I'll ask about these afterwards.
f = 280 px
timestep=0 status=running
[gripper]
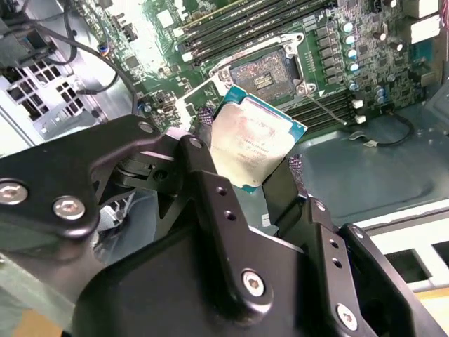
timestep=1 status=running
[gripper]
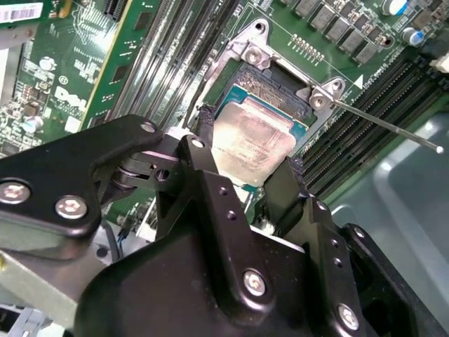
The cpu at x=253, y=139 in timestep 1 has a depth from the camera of 5.6 in.
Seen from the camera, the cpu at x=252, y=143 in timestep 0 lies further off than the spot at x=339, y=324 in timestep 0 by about 3.2 in.
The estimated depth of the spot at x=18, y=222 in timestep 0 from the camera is 2.1 in.
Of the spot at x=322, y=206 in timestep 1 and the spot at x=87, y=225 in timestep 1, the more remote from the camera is the spot at x=322, y=206 in timestep 1.
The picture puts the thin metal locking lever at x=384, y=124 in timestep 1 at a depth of 4.9 in.
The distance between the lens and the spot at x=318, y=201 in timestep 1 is 4.9 in.
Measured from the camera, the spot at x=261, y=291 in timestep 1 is 2.4 in away.
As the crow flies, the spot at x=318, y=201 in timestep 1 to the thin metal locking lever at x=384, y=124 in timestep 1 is 1.8 in.
